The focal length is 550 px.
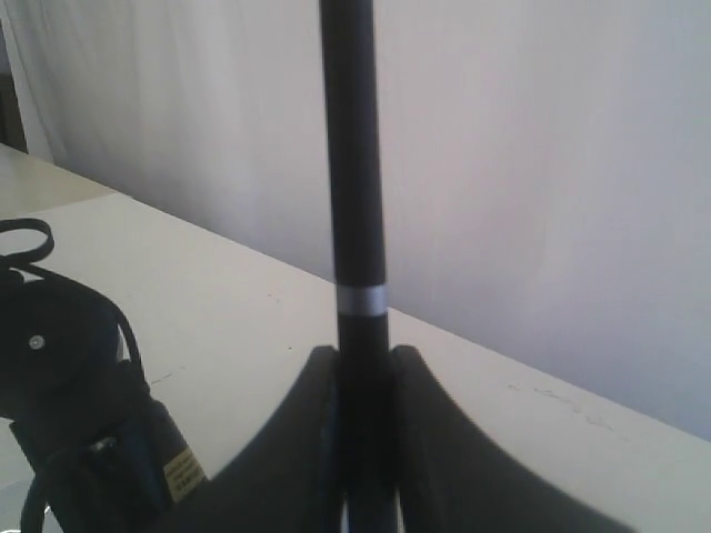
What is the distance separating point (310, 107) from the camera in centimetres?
69.8

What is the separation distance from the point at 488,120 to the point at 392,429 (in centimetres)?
48.2

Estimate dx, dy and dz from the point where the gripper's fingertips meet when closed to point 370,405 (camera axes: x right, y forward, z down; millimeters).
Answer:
(1, -20, -4)

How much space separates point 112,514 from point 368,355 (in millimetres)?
191

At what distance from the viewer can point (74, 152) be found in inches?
57.62

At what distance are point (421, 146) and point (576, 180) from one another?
0.572 feet

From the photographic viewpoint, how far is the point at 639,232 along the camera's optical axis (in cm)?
47.3

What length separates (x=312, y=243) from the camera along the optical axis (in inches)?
31.17

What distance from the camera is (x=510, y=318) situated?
1.944 ft

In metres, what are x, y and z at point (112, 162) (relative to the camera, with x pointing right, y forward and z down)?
(-0.565, 1.290, -0.186)

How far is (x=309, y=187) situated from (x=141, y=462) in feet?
1.795

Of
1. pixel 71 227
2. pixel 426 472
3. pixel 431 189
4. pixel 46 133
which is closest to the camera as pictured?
pixel 426 472

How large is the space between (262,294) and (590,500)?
44.6 cm

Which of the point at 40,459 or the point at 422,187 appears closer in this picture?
the point at 40,459

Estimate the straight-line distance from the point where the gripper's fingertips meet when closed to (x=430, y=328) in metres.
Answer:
0.516

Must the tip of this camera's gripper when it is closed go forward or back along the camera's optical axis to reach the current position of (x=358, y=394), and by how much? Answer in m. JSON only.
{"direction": "back", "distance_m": 0.020}

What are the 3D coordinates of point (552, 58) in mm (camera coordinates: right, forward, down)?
(172, 478, -160)

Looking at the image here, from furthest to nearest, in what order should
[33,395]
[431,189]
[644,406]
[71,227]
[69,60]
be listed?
[69,60]
[71,227]
[431,189]
[644,406]
[33,395]

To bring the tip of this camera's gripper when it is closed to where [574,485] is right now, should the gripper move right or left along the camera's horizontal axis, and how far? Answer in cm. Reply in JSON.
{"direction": "right", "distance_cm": 15.9}

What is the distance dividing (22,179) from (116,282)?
23.07 inches

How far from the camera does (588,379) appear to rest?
0.542 m

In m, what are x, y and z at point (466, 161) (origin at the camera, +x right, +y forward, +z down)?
(0.117, 0.574, -0.085)

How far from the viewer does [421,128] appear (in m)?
0.600

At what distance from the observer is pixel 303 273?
772 millimetres

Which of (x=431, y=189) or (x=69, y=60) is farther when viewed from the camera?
(x=69, y=60)

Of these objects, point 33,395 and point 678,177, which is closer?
point 33,395

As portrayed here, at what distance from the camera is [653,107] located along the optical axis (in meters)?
0.436
